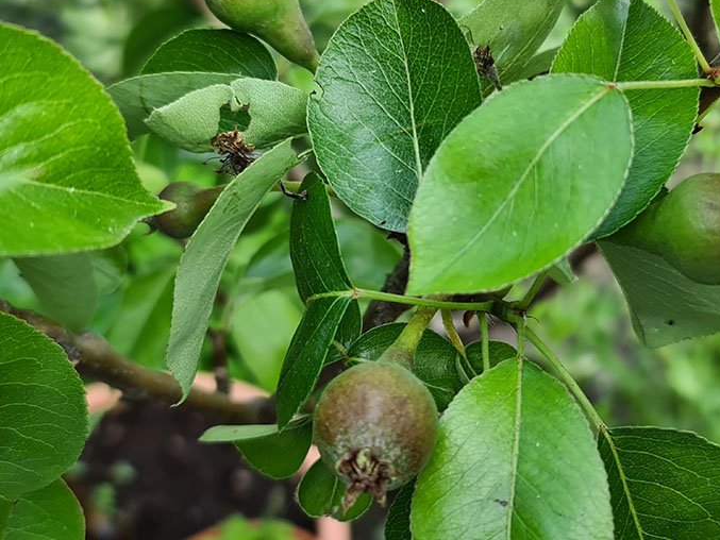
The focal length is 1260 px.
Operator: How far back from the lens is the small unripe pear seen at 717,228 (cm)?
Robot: 25.6 centimeters
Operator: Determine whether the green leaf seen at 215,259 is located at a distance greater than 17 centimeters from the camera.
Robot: Yes
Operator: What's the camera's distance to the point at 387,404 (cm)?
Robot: 24.6 centimeters
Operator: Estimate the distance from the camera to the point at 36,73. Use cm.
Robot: 23.9 centimeters
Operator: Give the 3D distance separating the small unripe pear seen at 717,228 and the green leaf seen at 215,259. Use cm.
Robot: 10.5 centimeters
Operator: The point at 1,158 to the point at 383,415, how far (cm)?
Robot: 8.7 centimeters
